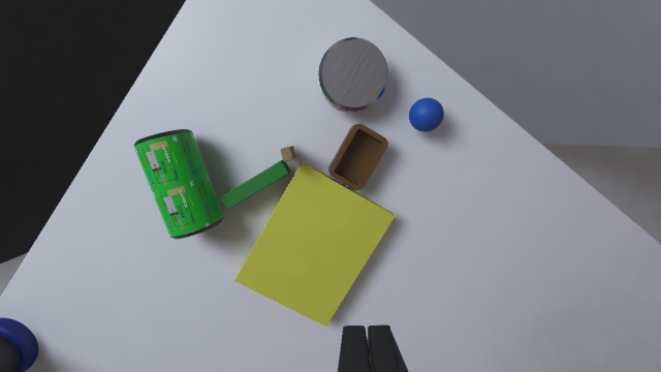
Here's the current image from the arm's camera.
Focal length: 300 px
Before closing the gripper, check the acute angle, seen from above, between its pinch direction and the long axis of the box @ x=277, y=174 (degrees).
29

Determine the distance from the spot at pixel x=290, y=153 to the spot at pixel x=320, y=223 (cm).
11

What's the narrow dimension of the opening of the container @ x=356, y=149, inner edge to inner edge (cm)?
4

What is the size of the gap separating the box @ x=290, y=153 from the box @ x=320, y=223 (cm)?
1

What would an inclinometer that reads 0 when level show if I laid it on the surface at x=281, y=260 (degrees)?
0

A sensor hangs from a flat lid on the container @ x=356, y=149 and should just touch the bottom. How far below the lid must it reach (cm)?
2

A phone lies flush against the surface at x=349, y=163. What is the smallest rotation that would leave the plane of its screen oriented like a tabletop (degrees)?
0

